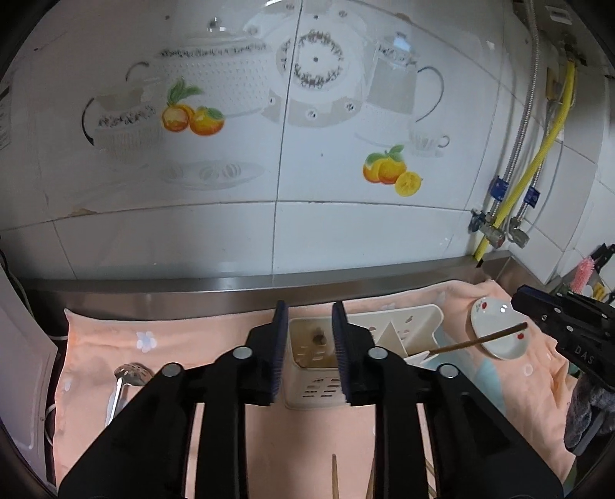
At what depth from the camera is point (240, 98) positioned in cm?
18.7

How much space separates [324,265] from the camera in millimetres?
342

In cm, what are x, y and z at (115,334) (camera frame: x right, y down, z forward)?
(-31.0, 13.7, 26.2)

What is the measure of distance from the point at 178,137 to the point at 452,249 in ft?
1.597

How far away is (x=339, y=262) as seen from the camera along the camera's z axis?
0.347m

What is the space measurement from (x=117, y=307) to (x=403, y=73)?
485mm

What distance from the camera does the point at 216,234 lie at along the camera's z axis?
26.7cm

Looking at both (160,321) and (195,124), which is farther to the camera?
(160,321)

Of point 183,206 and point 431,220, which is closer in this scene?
point 183,206

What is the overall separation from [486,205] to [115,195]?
58.6 centimetres

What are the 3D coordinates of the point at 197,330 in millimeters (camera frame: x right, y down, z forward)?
(-162, 119, 299)

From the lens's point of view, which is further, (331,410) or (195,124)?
(331,410)

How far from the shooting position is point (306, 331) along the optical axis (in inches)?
9.69

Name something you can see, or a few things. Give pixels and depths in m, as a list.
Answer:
- cream slotted utensil caddy (400, 326): 0.280 m
- peach towel (192, 338): 0.297 m

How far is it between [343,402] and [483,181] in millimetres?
427

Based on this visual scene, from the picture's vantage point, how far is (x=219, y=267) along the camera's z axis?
296 mm

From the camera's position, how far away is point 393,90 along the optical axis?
21.3 centimetres

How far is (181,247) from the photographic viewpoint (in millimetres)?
263
